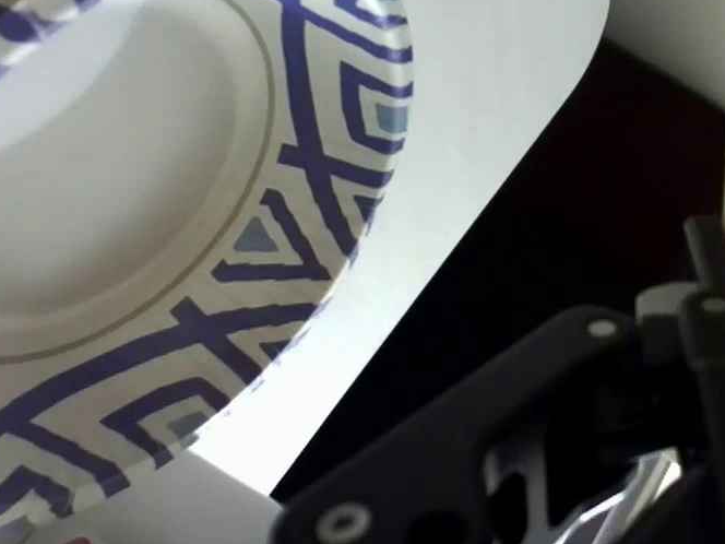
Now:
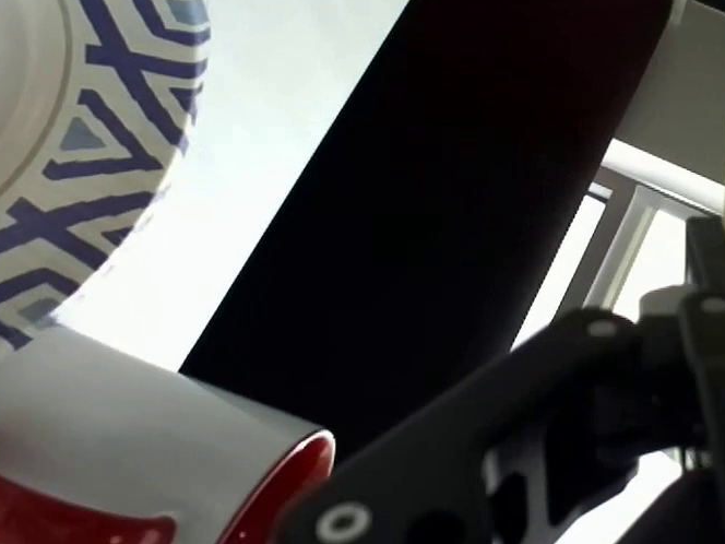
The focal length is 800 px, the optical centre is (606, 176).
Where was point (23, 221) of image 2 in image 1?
[185, 323]
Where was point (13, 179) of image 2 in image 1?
[183, 277]
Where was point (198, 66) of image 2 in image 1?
[385, 175]
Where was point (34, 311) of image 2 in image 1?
[182, 426]
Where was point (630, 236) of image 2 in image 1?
hidden
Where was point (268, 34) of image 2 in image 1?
[424, 153]
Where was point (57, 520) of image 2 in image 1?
out of view
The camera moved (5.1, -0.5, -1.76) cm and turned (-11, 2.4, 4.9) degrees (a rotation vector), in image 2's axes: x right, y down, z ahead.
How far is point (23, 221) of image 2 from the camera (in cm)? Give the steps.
Same point in image 1: (185, 323)
Lens distortion: small
Corrected for the turn = (185, 323) rotated by (11, -2.4, -4.9) degrees = (158, 206)
Disparity in x = 158 - 23 = 135 px
Pixels from centre = 158 - 606 = -448 px
Depth = (focal length × move right - pixels from centre × move ahead) / disparity = (800 × 5.1 - (-448) × (-1.76)) / 135 = (4080 - 788.48) / 135 = 3291.52 / 135 = 24.4 cm
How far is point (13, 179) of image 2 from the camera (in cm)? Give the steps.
Same point in image 1: (183, 277)
Lens distortion: small
Corrected for the turn = (183, 277) rotated by (11, -2.4, -4.9) degrees = (147, 161)
Disparity in x = 147 - 13 = 134 px
Pixels from centre = 147 - 606 = -459 px
Depth = (focal length × move right - pixels from centre × move ahead) / disparity = (800 × 5.1 - (-459) × (-1.76)) / 134 = (4080 - 807.84) / 134 = 3272.16 / 134 = 24.4 cm
